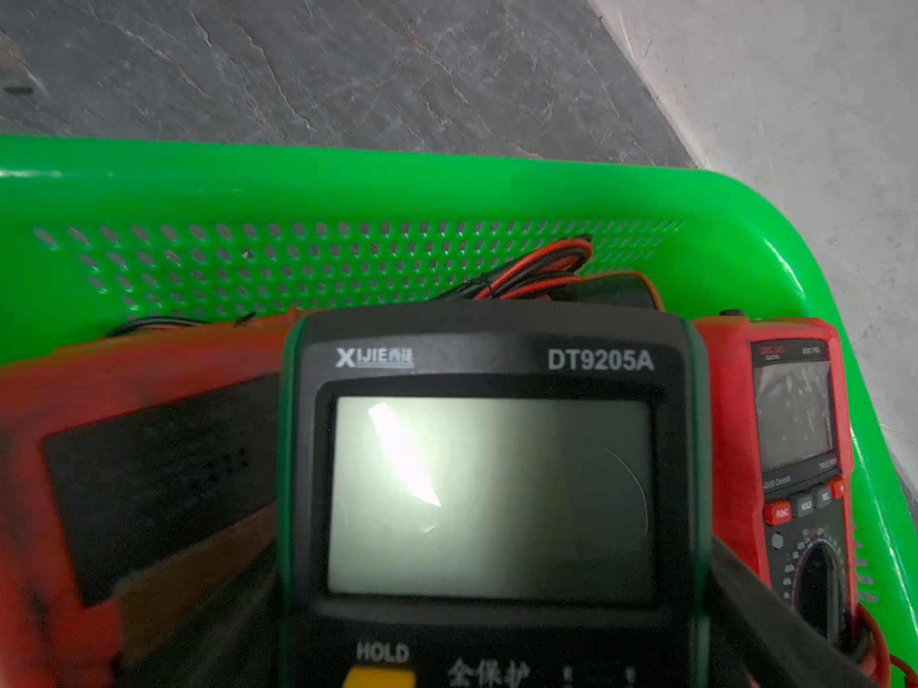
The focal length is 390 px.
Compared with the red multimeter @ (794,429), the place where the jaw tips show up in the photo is lower.
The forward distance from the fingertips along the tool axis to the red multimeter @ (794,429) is 57 mm.
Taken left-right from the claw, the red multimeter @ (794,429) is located 120 mm right.
